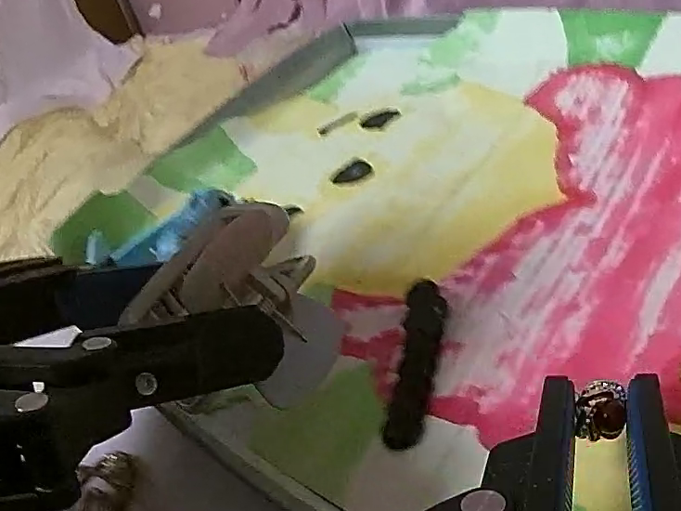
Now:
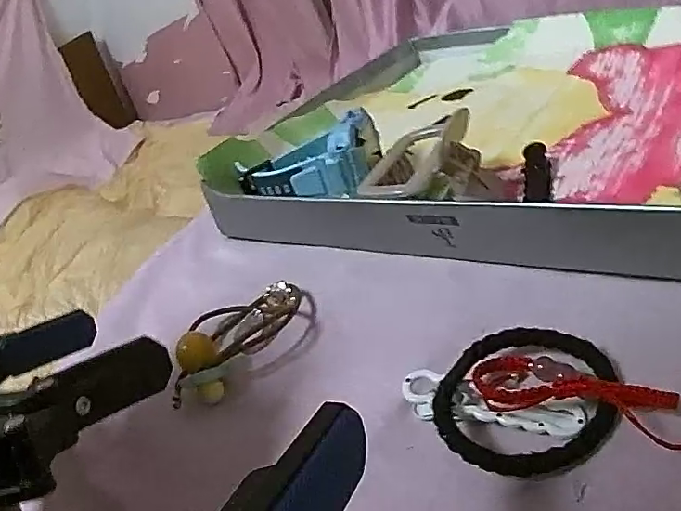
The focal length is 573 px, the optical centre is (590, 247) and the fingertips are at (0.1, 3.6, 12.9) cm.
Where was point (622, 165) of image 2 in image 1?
[548, 339]
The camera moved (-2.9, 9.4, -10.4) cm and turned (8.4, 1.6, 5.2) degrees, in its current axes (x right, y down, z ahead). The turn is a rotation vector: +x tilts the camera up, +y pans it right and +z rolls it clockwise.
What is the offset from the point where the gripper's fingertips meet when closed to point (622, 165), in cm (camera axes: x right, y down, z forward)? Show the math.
Same point in image 1: (548, 339)
Lens distortion: small
With the camera's turn undone = (548, 339) rotated by (-8.4, -1.6, -5.2) degrees = (543, 432)
Disparity in y = 432 − 165 = 267 px
Pixels from centre = 432 − 247 = 185 px
Depth = (focal length × move down − pixels from centre × move ahead) ÷ disparity = (573 × 9.4 − 185 × (-10.4)) ÷ 267 = (5386.2 − (-1924)) ÷ 267 = 7310.2 ÷ 267 = 27.4 cm
Right of the camera = (x − centre x) × depth ÷ focal length = (622 − 590) × 27.4 ÷ 573 = 1.5 cm
Down from the camera = (y − centre y) × depth ÷ focal length = (165 − 247) × 27.4 ÷ 573 = -3.9 cm
From the fingertips = (right, down, depth) − fingertips = (1.5, -3.9, 27.4) − (0.1, 3.6, 12.9) = (1.4, -7.5, 14.5) cm
Between the fingers? no
